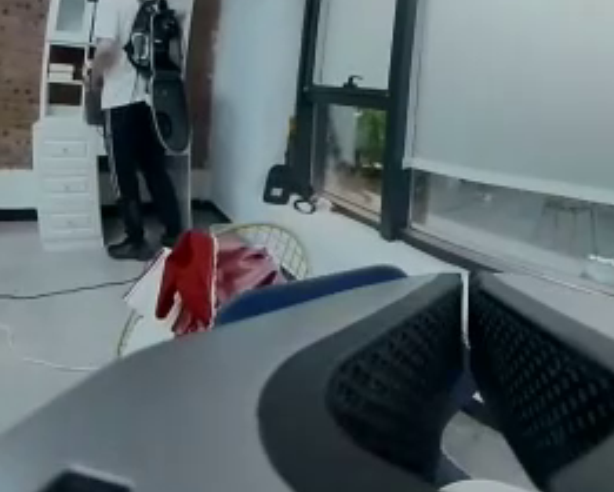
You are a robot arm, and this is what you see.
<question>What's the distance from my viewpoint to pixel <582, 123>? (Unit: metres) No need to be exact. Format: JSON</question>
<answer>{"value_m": 0.94}</answer>
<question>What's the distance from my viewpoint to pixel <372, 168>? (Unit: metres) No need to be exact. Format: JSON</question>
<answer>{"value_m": 2.08}</answer>
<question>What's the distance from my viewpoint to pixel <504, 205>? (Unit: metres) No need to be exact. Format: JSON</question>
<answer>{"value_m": 1.41}</answer>
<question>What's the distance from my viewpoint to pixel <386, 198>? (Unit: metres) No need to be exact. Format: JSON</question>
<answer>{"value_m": 1.75}</answer>
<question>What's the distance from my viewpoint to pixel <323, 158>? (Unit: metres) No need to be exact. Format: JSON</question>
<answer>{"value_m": 2.49}</answer>
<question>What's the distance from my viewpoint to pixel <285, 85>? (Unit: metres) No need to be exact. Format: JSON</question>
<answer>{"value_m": 2.28}</answer>
